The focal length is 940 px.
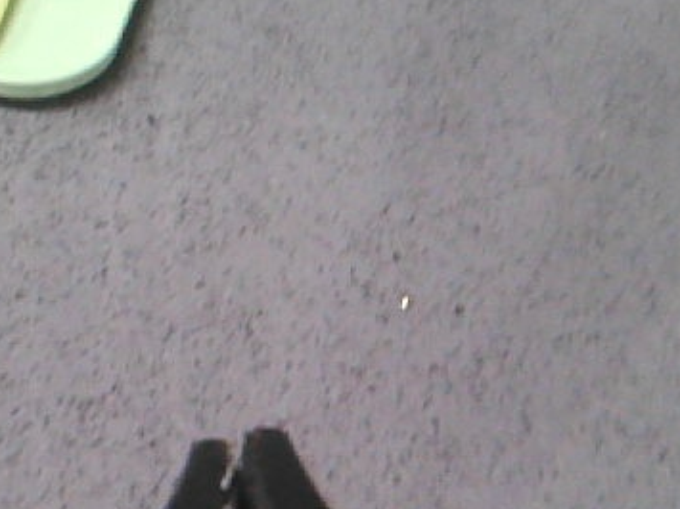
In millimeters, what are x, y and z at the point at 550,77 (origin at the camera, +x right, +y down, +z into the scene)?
(82, -70, 385)

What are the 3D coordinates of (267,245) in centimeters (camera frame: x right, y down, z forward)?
(-2.3, -0.3, 30.0)

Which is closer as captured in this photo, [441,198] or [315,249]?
[315,249]

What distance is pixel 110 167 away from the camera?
308mm

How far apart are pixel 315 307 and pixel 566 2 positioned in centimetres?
20.9

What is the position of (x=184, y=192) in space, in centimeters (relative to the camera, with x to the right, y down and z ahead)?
(-5.1, -2.1, 30.8)

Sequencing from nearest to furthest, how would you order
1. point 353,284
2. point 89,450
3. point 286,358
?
point 89,450, point 286,358, point 353,284

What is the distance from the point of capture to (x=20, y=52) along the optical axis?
0.327 meters

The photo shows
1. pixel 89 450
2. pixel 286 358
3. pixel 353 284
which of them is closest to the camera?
pixel 89 450

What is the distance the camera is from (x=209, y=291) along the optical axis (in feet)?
0.932

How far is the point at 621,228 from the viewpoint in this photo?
338 millimetres

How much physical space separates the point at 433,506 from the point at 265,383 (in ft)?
0.183

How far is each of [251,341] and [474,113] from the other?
0.138 metres

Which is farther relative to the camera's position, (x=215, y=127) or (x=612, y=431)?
(x=215, y=127)

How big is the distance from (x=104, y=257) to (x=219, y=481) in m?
0.196

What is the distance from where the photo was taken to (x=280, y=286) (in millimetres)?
291

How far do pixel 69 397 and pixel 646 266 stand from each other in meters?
0.194

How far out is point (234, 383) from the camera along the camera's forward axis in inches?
10.45

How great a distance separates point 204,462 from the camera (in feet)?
0.342

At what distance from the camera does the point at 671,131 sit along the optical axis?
0.377 metres

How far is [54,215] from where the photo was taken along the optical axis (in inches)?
11.43

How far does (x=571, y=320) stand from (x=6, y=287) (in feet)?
0.571

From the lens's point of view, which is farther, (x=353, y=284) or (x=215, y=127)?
(x=215, y=127)
